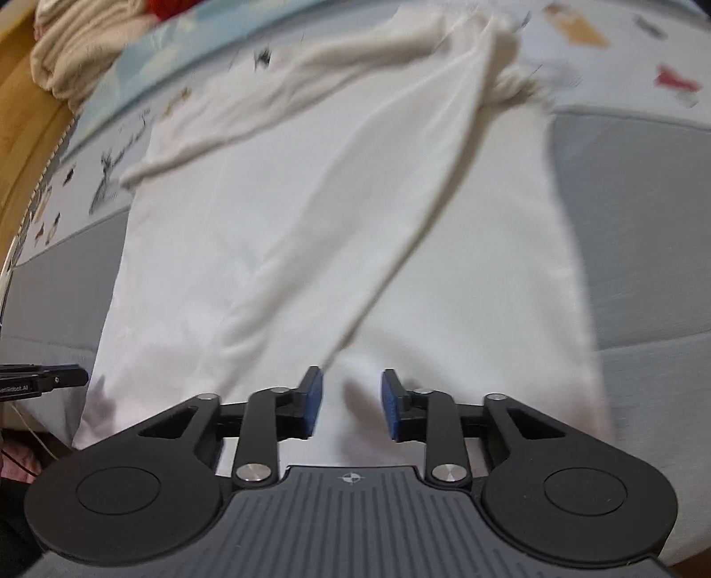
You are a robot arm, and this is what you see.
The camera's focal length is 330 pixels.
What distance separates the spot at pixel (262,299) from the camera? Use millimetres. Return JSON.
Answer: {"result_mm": 248}
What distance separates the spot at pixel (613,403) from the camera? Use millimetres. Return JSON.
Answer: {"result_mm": 153}
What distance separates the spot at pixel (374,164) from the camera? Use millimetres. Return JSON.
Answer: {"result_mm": 259}
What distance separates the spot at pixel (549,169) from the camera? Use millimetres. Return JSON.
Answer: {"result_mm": 216}
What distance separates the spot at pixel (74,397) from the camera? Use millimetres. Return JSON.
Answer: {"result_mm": 315}
